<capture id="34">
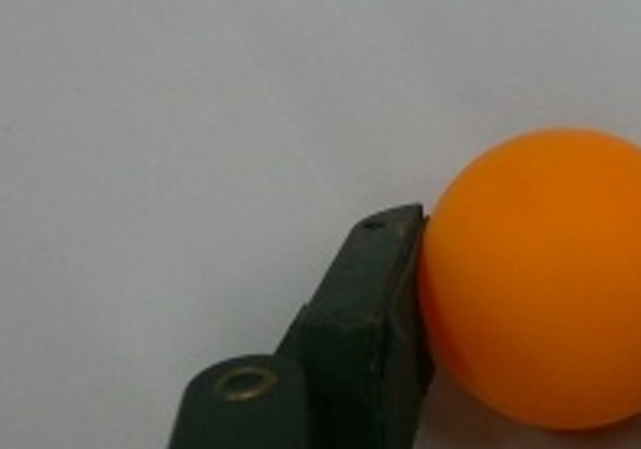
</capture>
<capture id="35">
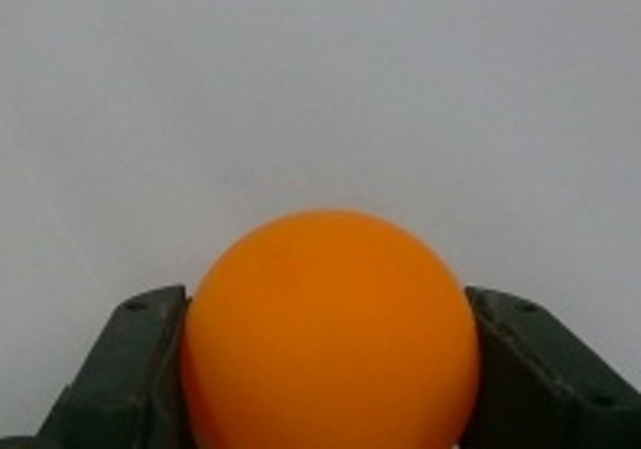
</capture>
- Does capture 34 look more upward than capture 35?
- no
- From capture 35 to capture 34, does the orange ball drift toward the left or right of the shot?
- right
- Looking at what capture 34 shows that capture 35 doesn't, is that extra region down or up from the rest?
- down
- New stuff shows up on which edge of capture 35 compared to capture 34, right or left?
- right
